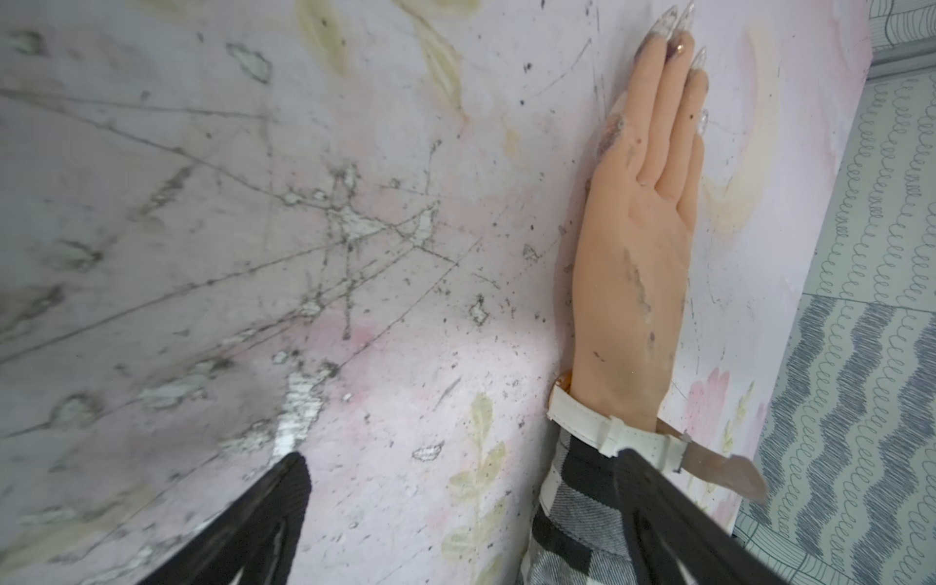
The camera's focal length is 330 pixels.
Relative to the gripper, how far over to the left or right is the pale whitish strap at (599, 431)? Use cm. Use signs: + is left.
-6
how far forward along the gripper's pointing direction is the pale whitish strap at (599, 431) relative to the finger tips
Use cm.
4
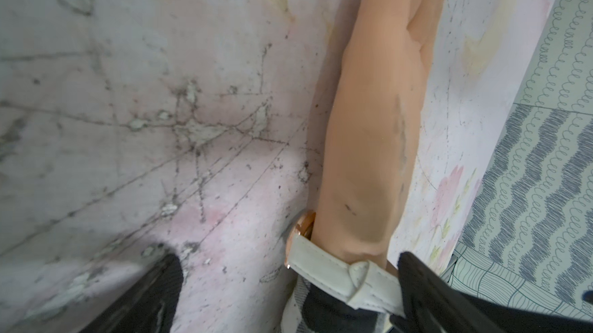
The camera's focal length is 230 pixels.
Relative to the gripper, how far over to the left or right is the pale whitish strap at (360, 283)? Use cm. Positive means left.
-3
